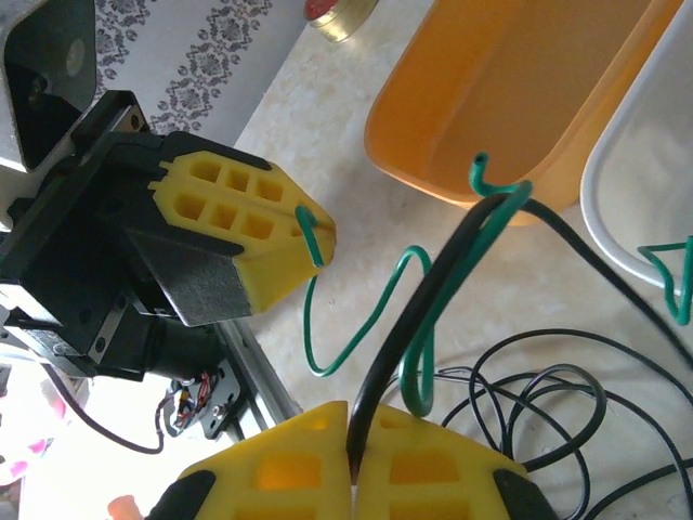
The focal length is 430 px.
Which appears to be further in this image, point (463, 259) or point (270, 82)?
point (270, 82)

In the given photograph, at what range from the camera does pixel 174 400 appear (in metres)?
0.500

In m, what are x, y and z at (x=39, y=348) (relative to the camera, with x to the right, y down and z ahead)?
(-0.103, 0.028, 0.142)

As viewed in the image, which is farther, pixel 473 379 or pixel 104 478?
pixel 104 478

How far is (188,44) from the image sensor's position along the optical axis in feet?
2.008

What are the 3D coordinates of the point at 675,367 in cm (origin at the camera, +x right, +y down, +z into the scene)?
(15.7, 4.9, 20.1)

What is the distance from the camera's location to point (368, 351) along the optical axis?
33.3 centimetres

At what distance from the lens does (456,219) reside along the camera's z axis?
1.044 ft

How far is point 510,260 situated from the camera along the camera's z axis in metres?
0.277

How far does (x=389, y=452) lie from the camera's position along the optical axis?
0.070m

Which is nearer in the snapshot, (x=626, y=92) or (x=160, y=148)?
(x=160, y=148)

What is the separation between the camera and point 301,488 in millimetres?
62

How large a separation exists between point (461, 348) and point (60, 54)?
0.252m

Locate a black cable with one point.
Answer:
(412, 326)

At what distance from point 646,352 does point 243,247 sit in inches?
8.01

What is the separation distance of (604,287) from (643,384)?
0.053 m

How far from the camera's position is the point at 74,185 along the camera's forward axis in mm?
135

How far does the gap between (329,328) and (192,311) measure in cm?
21.6
